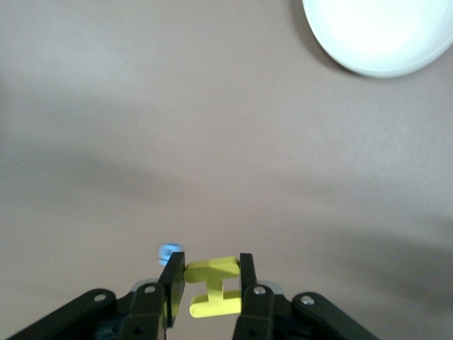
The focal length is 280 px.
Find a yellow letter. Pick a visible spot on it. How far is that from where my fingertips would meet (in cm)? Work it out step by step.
Where the fingertips would meet: pixel (211, 276), depth ≈ 16.4 cm
Yellow letter: pixel (213, 283), depth ≈ 14.2 cm
Ahead = object depth - fingertip depth = 14.2 - 16.4 = -2.2 cm
Right of the fingertips ≈ 0.2 cm
Down from the fingertips ≈ -0.5 cm
Total distance = √(ahead² + right² + down²) = √((-2.2)² + 0.2² + (-0.5)²) = 2.3 cm
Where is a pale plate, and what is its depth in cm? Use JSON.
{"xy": [383, 35], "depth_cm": 31.8}
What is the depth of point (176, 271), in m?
0.137
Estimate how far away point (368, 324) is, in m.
0.405
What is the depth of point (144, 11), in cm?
33.3
